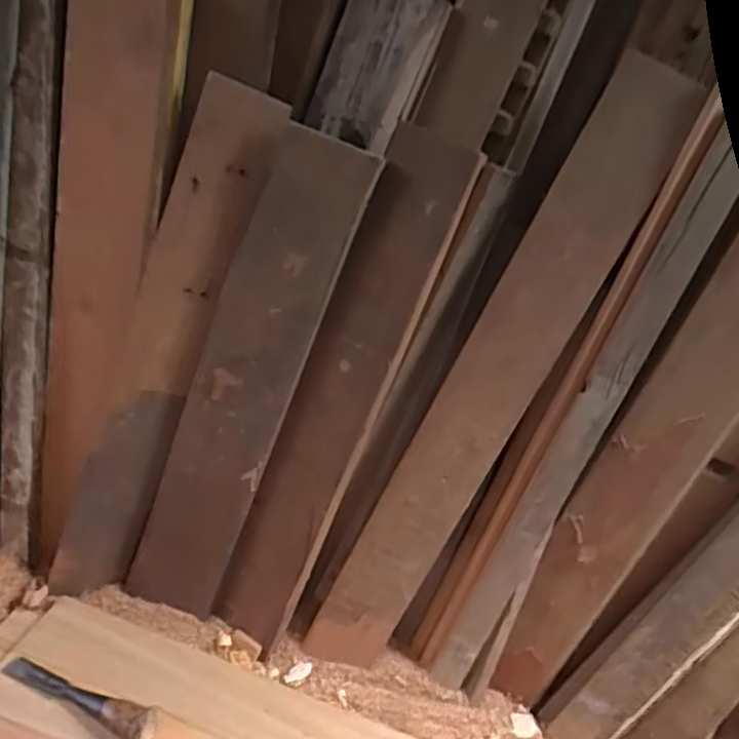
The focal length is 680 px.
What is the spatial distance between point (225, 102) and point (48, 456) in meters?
0.570

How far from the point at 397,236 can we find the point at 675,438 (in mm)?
435

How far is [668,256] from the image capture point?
2.604 ft

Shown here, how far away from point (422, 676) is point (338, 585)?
0.198 meters

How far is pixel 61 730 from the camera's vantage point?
2.797ft

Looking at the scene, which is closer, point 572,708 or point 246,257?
point 246,257

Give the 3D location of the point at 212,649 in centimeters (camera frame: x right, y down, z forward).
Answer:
(-22.9, 40.9, 100.0)

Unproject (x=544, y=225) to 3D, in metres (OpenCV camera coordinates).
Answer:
(0.207, -0.171, 0.809)

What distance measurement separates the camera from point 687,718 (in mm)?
999

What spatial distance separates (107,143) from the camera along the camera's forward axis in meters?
0.926

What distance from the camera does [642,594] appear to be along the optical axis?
100.3 centimetres

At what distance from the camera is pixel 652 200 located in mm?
782

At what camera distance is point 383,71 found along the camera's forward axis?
894mm

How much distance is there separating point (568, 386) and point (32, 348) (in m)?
0.721

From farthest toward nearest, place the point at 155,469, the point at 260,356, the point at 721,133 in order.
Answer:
1. the point at 155,469
2. the point at 260,356
3. the point at 721,133

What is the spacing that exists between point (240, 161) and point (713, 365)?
0.621 m

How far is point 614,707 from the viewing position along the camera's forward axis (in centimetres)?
100.4

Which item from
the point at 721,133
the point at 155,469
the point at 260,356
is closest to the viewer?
the point at 721,133

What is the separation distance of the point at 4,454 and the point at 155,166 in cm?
49.3

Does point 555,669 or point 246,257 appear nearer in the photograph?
point 246,257

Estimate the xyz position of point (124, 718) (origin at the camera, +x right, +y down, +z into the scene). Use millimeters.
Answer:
(-308, 440, 861)

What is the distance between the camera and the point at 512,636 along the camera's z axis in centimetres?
104.6
